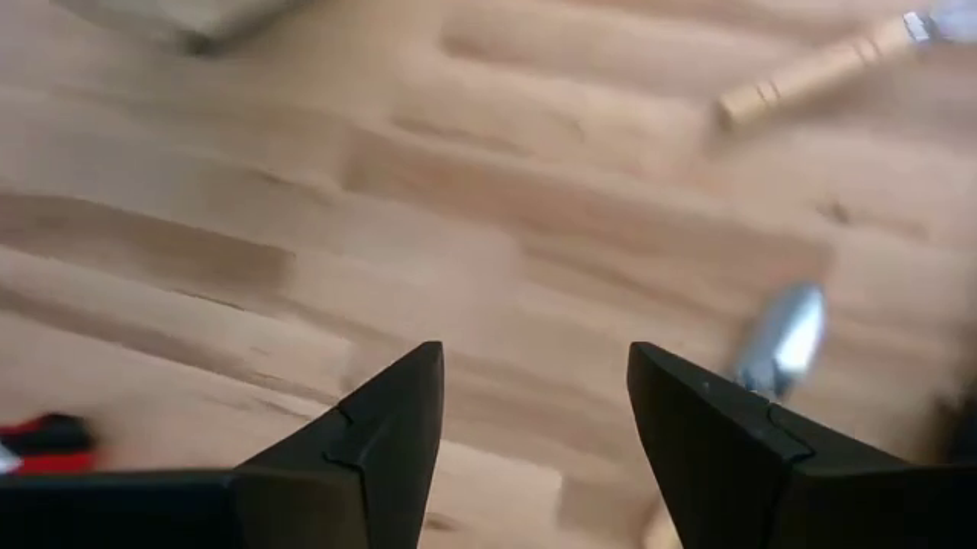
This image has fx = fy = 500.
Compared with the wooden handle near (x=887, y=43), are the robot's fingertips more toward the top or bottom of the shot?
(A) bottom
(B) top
A
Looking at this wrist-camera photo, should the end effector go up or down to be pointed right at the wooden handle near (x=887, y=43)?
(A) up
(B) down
A
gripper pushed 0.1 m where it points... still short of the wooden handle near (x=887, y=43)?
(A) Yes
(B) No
A
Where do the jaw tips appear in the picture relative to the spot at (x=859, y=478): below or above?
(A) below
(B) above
B
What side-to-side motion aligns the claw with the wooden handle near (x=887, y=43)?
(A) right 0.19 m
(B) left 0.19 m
A
